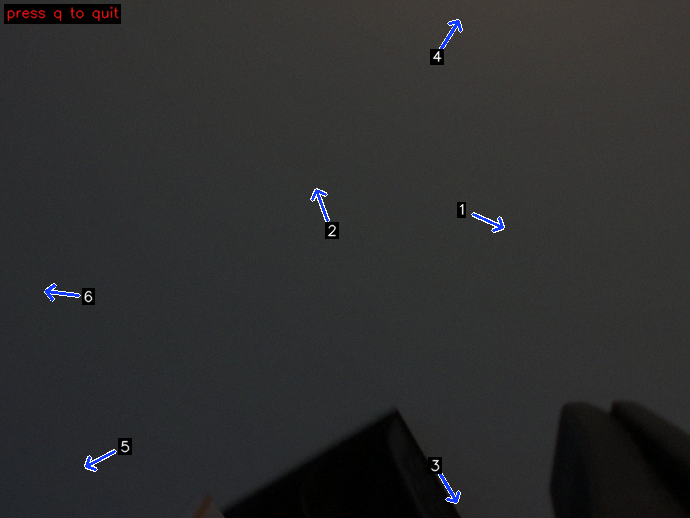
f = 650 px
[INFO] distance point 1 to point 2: 17.1cm
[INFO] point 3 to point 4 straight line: 42.5cm
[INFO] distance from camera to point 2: 59.8cm
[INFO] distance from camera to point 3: 58.4cm
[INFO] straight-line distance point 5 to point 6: 17.2cm
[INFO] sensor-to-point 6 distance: 63.1cm
